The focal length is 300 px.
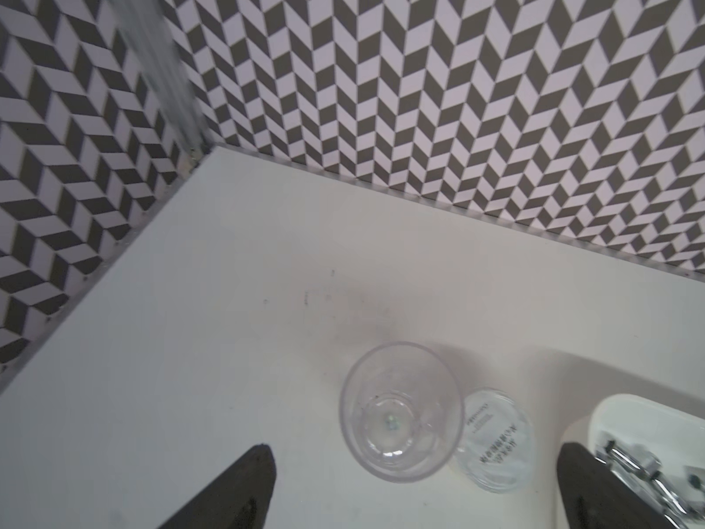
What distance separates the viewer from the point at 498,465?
0.652 feet

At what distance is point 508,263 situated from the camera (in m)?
0.38

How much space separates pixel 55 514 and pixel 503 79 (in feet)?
1.74

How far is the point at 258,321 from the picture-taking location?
0.33 m

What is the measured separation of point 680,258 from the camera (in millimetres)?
388

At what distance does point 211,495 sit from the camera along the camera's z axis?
0.235ft

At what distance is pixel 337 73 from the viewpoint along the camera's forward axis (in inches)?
14.53

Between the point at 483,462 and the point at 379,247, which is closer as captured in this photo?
the point at 483,462

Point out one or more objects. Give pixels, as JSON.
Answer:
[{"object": "clear lid", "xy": [495, 440]}, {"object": "clear cup", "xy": [401, 412]}]

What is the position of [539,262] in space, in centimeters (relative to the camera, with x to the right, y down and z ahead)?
(26.1, -0.2, 38.1)

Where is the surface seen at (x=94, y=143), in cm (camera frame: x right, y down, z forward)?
(-27.9, -12.3, 37.9)

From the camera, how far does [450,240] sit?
0.39 m

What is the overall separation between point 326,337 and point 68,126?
0.33 meters

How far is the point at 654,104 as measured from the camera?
0.28 meters

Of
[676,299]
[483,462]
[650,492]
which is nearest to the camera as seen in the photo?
[483,462]

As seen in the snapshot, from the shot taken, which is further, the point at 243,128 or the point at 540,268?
the point at 243,128

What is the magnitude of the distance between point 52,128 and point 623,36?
0.56 meters

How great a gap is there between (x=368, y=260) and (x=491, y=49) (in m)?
0.25
